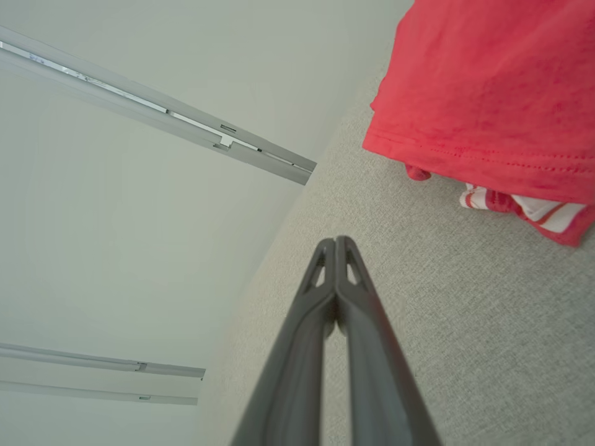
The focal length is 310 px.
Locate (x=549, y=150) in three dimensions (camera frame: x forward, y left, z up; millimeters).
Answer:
(110, -99, 28)

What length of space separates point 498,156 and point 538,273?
65mm

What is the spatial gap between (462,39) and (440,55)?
0.01 meters

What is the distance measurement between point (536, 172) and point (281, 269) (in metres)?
0.36

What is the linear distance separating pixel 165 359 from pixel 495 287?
4.503 ft

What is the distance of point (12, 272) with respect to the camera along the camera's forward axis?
0.95 m

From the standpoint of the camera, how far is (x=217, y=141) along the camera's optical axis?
0.76m

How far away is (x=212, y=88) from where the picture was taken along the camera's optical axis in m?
0.69

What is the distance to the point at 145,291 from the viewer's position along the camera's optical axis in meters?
1.03

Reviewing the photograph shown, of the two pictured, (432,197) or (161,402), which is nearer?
(432,197)

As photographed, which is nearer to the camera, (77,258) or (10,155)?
(10,155)

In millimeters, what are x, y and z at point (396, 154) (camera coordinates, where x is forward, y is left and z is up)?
(191, -63, 44)

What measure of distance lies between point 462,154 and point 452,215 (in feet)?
0.21

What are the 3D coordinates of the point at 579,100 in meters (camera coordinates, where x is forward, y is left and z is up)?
(0.099, -0.102, 0.044)

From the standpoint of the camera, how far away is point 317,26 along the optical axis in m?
0.63

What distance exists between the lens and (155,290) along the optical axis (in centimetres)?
103.4

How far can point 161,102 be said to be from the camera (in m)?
0.70

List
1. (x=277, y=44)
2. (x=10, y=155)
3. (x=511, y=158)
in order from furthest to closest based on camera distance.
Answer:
(x=10, y=155), (x=277, y=44), (x=511, y=158)

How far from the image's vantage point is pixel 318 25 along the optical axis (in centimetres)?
62.5

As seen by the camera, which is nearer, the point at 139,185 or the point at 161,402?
the point at 139,185

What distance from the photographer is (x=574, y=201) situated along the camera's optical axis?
4.09 inches

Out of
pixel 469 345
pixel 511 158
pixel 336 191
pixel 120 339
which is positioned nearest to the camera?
pixel 511 158

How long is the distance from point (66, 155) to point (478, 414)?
90.1 centimetres
